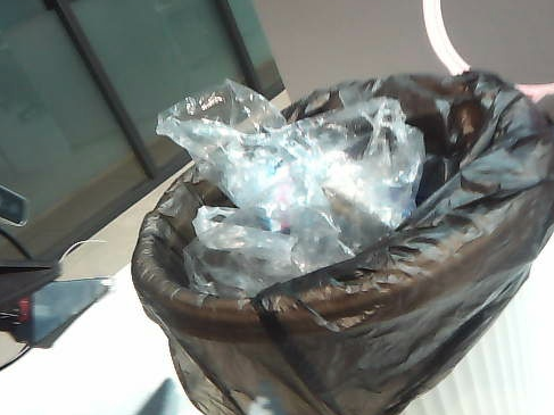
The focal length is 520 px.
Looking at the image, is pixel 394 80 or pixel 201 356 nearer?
pixel 201 356

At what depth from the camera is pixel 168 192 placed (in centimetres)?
37.1

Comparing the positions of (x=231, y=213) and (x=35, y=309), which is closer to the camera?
(x=231, y=213)

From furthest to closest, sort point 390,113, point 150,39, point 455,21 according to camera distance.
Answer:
point 150,39 > point 455,21 > point 390,113

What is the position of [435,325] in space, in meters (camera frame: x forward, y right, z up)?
(0.233, 0.069, -0.052)

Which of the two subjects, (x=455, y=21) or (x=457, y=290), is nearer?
(x=457, y=290)

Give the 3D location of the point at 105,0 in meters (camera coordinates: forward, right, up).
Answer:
(2.912, -0.992, 1.196)

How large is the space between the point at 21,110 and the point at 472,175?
2893 mm

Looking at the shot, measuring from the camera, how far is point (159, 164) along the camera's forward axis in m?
3.292

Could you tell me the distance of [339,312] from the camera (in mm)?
216

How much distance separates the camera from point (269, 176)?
0.296 meters

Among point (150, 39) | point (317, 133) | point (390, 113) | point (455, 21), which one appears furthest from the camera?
point (150, 39)

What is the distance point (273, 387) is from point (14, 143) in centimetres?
285.1

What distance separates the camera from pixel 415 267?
21.7cm

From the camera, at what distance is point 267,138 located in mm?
293

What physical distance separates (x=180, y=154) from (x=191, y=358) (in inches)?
125.38

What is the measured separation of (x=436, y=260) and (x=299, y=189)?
0.078 metres

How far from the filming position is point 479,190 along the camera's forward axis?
0.776ft

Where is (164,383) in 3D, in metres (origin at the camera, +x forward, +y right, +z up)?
(0.583, -0.125, -0.195)

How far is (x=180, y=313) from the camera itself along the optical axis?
254mm

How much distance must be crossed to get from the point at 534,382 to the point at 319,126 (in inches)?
7.73

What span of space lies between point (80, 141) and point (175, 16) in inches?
40.01

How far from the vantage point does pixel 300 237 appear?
24.7 centimetres
